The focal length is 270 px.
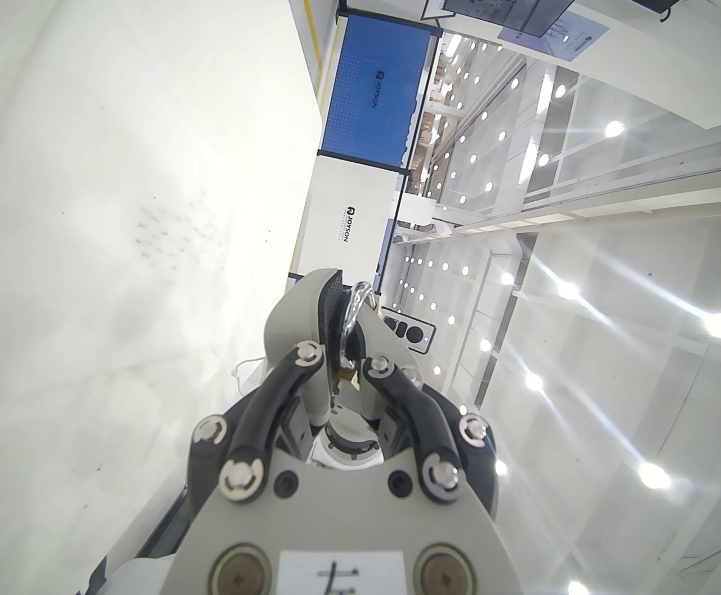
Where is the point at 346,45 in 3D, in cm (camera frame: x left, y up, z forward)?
(3.9, 246.5, 252.1)

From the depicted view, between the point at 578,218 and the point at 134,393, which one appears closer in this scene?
the point at 134,393

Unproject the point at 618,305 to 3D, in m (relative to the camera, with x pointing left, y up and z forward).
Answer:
(-3.289, -0.104, 3.124)

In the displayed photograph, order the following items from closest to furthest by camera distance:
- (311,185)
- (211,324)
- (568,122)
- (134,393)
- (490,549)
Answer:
(490,549), (134,393), (211,324), (311,185), (568,122)

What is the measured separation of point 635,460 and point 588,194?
328.3cm

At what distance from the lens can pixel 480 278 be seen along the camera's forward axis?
5269mm

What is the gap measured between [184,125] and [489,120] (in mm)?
6679

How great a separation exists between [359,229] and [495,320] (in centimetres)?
335.1

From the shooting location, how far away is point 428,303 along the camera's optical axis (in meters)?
6.83

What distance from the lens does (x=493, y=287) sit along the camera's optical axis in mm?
4968

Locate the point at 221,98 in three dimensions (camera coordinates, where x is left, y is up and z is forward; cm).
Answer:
(11.4, 17.4, 22.7)

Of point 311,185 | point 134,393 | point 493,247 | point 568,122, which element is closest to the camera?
point 134,393

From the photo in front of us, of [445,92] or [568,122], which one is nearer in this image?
[568,122]

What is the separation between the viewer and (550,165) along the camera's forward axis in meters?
3.96

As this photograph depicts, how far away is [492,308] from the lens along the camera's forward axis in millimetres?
4905

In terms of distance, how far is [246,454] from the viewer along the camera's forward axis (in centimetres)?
6.2

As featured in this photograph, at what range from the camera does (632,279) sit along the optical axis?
301.8 centimetres

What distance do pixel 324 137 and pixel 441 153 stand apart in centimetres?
466.0

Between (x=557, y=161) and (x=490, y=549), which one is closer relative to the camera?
(x=490, y=549)

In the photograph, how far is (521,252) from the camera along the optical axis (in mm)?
4504

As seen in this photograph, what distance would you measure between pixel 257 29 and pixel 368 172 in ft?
8.96

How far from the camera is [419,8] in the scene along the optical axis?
7.364 feet

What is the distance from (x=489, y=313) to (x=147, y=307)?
5489 millimetres
